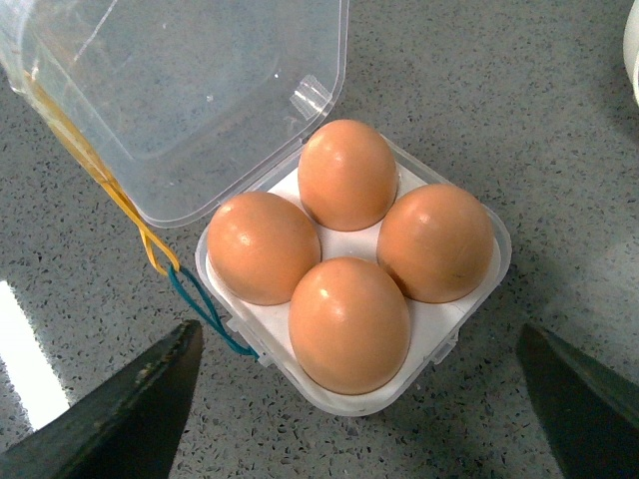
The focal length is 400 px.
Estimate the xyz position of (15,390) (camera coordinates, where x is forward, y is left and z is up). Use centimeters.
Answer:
(17.9, 13.8, -6.6)

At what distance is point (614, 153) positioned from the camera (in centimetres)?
21.0

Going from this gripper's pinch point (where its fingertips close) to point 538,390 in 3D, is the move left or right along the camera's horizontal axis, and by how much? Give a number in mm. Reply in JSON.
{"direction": "right", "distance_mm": 43}

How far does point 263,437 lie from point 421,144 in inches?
6.70

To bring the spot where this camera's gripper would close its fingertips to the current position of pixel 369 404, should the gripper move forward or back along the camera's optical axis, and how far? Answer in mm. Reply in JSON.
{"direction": "forward", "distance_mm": 33}

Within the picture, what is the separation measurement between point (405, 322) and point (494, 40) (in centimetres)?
22.2

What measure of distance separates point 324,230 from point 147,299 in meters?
0.096

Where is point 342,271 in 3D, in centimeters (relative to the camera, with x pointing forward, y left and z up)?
(12.7, -0.7, -0.9)

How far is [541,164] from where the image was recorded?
0.692 feet

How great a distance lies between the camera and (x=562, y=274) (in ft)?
0.597

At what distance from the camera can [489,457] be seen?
0.496ft

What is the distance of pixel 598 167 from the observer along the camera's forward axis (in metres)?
0.206

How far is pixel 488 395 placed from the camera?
0.530 feet

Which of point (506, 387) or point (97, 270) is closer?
point (506, 387)

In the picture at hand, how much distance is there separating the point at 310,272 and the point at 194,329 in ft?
0.161

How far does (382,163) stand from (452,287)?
54 millimetres

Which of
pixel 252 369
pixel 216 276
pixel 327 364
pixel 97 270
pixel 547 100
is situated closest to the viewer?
pixel 327 364

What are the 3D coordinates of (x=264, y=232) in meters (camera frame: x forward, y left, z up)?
(0.138, 0.019, 0.004)

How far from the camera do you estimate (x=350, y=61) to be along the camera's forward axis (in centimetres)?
26.3

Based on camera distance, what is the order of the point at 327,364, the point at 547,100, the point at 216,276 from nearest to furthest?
the point at 327,364
the point at 216,276
the point at 547,100

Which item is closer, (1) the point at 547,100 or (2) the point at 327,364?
(2) the point at 327,364

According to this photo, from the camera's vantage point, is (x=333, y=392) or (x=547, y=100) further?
(x=547, y=100)

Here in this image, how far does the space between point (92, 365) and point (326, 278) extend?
0.421ft

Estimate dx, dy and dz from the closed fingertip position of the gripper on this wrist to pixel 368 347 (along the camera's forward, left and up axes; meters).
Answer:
(0.022, -0.007, -0.009)

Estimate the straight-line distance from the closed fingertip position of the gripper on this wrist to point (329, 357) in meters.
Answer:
0.027

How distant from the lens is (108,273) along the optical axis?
0.203m

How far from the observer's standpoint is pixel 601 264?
0.598 ft
